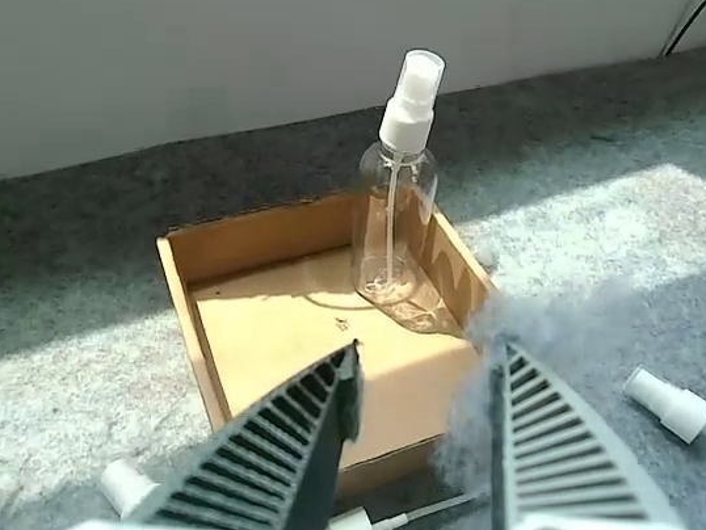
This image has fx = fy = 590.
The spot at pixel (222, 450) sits 10.1 centimeters from the camera.
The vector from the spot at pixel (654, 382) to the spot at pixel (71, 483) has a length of 28.8 centimeters.
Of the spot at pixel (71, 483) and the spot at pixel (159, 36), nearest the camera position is the spot at pixel (71, 483).
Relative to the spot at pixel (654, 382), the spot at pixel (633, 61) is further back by 27.3 centimeters.
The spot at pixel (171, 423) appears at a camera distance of 29.2 centimeters.
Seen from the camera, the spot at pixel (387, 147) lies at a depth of 28.1 centimeters.
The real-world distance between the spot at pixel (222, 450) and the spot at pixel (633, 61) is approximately 60.8 centimeters.
